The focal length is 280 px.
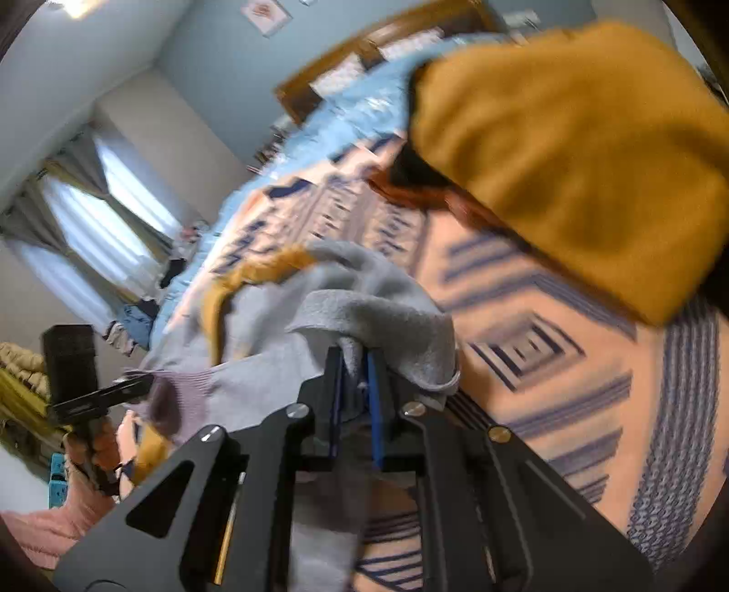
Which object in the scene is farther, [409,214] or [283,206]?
[283,206]

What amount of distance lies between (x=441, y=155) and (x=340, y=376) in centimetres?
17.1

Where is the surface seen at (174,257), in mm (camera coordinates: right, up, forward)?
(-1676, 266, 2232)

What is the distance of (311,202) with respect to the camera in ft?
1.36

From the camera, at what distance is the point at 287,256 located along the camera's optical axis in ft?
0.93

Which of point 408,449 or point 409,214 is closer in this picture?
point 408,449

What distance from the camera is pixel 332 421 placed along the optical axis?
0.250ft

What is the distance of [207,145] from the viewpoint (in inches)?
91.05

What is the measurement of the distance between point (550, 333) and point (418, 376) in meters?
0.08

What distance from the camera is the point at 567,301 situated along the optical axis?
5.27 inches

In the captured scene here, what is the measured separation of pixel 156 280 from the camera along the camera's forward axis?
7.168ft

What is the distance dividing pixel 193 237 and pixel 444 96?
2.70 meters

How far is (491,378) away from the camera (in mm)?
139

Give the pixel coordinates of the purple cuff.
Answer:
[178, 401]

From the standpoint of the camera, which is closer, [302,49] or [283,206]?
[283,206]

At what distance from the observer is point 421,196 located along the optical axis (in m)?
0.25

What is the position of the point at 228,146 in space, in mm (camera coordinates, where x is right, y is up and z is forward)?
(-1331, 1482, 2524)

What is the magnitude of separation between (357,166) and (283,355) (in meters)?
0.31
